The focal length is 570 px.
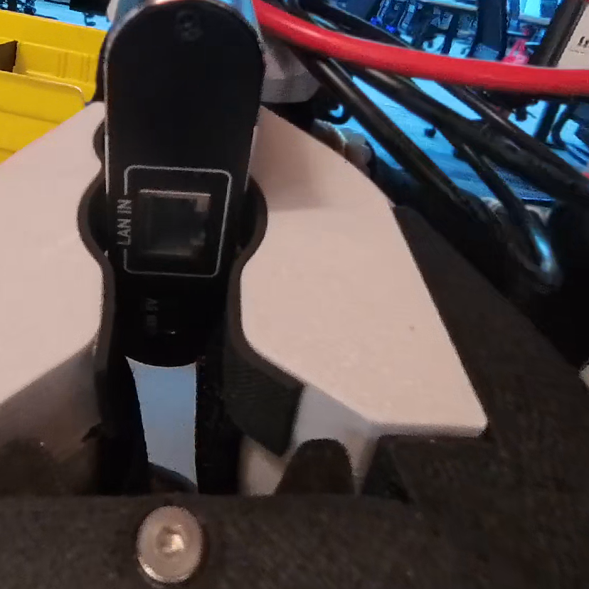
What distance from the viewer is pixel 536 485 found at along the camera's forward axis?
0.070 metres

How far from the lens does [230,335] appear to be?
7.6cm

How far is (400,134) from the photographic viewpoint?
0.146m

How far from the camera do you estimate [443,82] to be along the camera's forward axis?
120mm

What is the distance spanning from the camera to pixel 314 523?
59 mm

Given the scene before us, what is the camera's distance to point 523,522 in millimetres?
67

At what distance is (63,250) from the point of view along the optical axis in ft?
0.266
